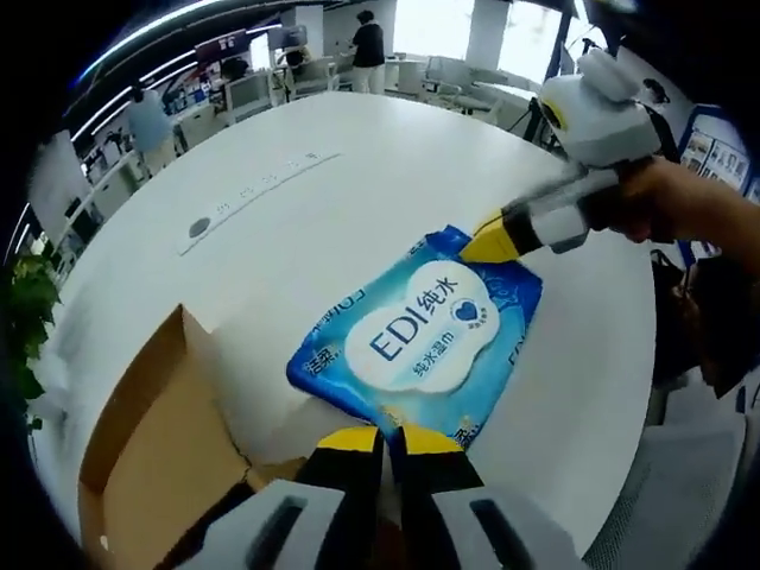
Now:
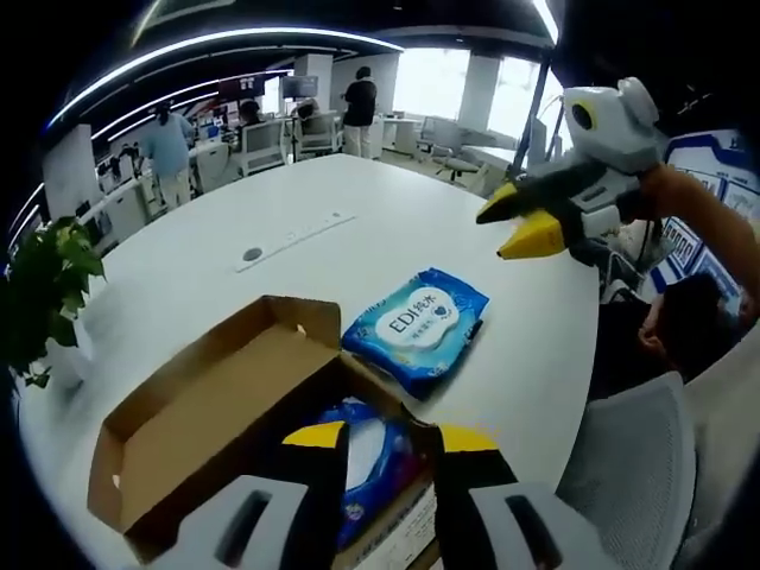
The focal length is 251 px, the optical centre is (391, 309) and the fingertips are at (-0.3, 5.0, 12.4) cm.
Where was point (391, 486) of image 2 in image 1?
out of view
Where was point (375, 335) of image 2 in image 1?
[345, 364]
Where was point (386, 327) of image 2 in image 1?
[365, 347]
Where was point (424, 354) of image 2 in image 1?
[435, 405]
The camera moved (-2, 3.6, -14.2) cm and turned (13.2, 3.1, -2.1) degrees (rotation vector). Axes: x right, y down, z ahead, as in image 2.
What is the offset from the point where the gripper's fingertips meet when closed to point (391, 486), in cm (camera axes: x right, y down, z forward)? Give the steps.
Same point in image 1: out of view, so can't triangulate
Depth ≈ 16.2 cm
Right of the camera ≈ 0.0 cm
Down from the camera ≈ 13.9 cm
Offset = (right, down, depth) - fingertips = (0.0, 13.9, 16.2) - (-0.3, 5.0, 12.4) = (0.3, 8.9, 3.8) cm
Is that point where the fingertips would close? no
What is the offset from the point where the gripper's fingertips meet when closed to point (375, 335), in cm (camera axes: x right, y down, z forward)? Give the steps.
Same point in image 1: (345, 364)
Lens distortion: small
Without the rotation = (345, 364) rotated by (-13.2, -3.1, 2.1) degrees = (323, 428)
Shift in y = 428 - 335 = 93 px
Pixels from centre = 428 - 309 = 119 px
Depth = (focal length * move down - pixels from centre * move ahead) / shift = (251 * 3.6 - 119 * (-14.2)) / 93 = (903.6 - (-1689.8)) / 93 = 2593.4 / 93 = 27.9 cm
Right of the camera = (x - centre x) * depth / focal length = (375 - 391) * 27.9 / 251 = -1.8 cm
Down from the camera = (y - centre y) * depth / focal length = (335 - 309) * 27.9 / 251 = 2.9 cm
Offset = (right, down, depth) - fingertips = (-1.8, 2.9, 27.9) - (-0.3, 5.0, 12.4) = (-1.5, -2.1, 15.5) cm
Is that point where the fingertips would close? no
